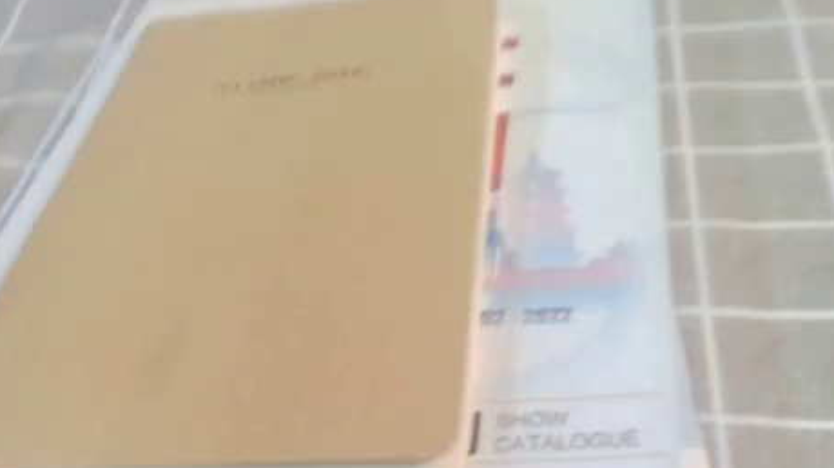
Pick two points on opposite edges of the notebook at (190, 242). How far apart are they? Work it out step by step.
True span ~ 14.0 cm
Edges: (26, 242), (481, 242)
Span in pixels = 481 - 26 = 455 px
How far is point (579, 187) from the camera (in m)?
0.345
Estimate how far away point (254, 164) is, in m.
0.351
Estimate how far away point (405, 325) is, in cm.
29.2
